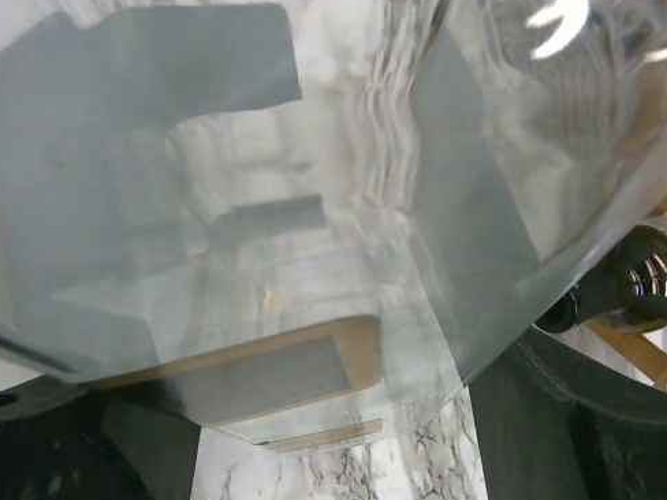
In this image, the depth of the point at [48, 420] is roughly 6.9 centimetres.
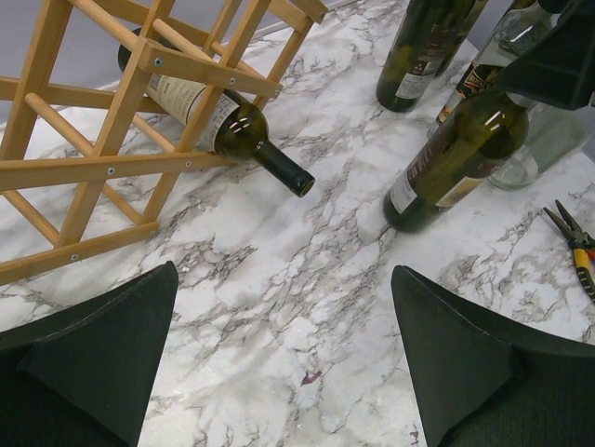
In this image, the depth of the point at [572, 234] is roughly 52.2 centimetres.
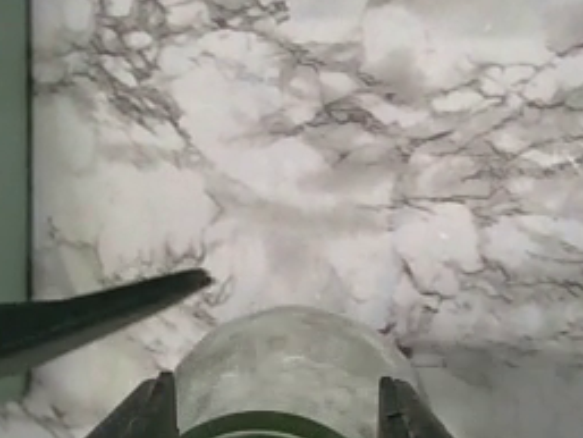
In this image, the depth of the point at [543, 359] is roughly 34.5 centimetres.
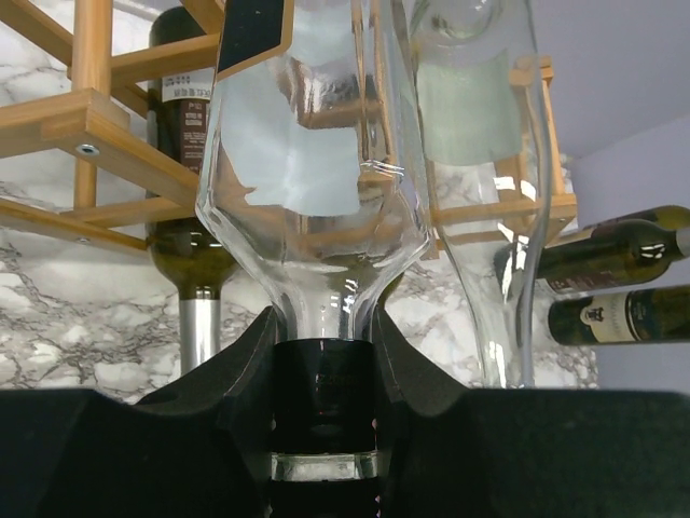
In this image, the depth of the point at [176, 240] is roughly 28.7 centimetres.
